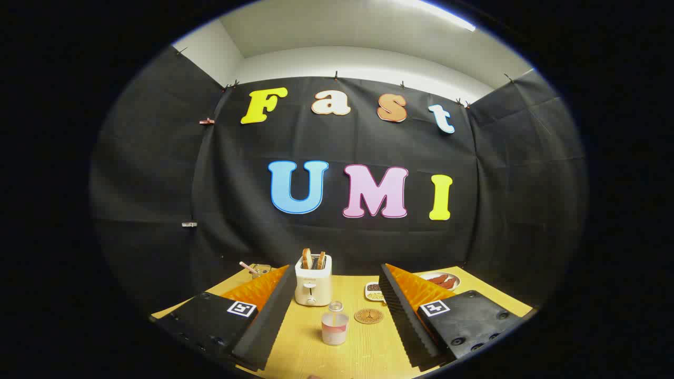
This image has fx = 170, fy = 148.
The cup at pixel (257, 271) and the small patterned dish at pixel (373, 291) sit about 0.47 meters from each other.
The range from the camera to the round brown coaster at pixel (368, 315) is 0.41 meters.
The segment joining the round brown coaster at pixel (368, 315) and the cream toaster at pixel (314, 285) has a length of 0.21 meters.
